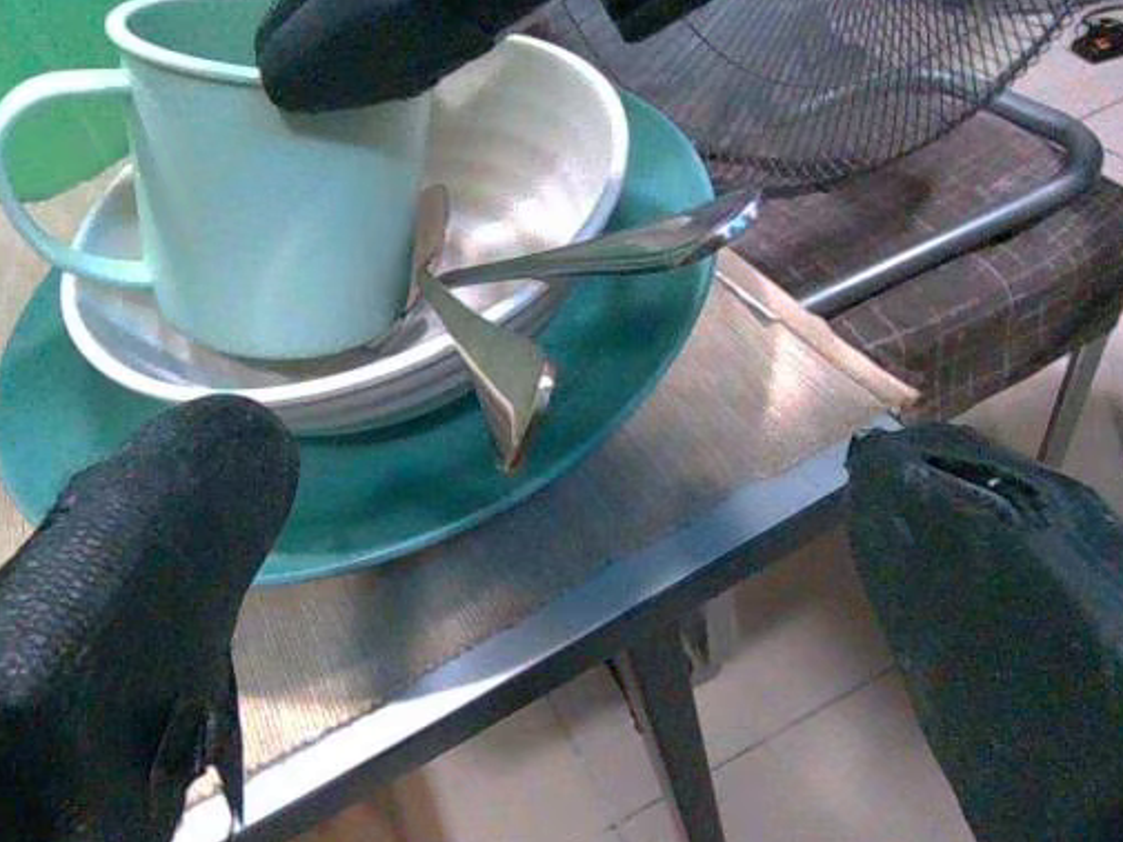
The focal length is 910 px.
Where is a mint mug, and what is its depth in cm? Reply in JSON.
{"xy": [272, 214], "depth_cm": 20.3}
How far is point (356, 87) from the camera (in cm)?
17.4
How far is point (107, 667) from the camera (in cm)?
6.2
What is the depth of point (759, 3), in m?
0.538
